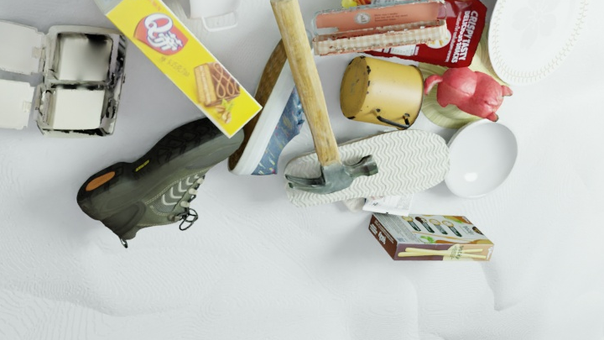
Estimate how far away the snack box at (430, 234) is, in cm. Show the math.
Opposite edges: (374, 237), (489, 238)
Physical span across the view ≈ 19.1 cm
Apparent span = √((489 - 374)² + (238 - 237)²) = 115 px
Focal length ≈ 770 px
Distance = focal length × physical span / apparent span = 770 × 19.1 / 115 = 127.9 cm
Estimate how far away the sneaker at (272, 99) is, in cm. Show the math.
Opposite edges: (281, 41), (231, 172)
Physical span across the view ≈ 20.0 cm
Apparent span = √((281 - 231)² + (172 - 41)²) = 140 px
Distance = focal length × physical span / apparent span = 770 × 20.0 / 140 = 110.0 cm
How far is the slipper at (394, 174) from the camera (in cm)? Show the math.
Opposite edges: (285, 176), (449, 155)
Physical span across the view ≈ 25.5 cm
Apparent span = √((449 - 285)² + (176 - 155)²) = 165 px
Distance = focal length × physical span / apparent span = 770 × 25.5 / 165 = 119.0 cm
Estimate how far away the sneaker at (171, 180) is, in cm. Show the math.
Opposite edges: (88, 216), (242, 130)
Physical span across the view ≈ 24.4 cm
Apparent span = √((242 - 88)² + (216 - 130)²) = 176 px
Distance = focal length × physical span / apparent span = 770 × 24.4 / 176 = 106.8 cm
